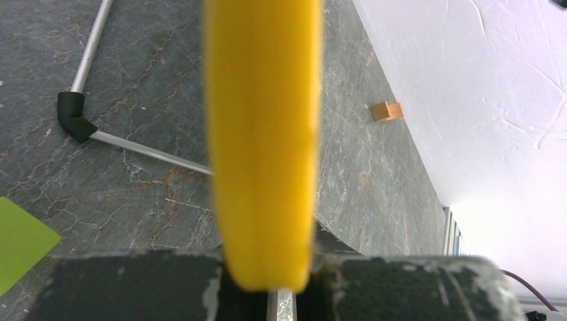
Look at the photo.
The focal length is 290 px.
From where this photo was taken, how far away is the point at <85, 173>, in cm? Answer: Roughly 14.6cm.
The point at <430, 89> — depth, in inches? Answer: I'd say 22.0in.
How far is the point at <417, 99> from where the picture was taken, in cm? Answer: Around 57.9cm.
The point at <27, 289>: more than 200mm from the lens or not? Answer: nope
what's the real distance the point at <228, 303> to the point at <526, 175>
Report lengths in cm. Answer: Roughly 69.6cm.
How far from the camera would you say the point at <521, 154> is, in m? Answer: Roughly 0.538m.
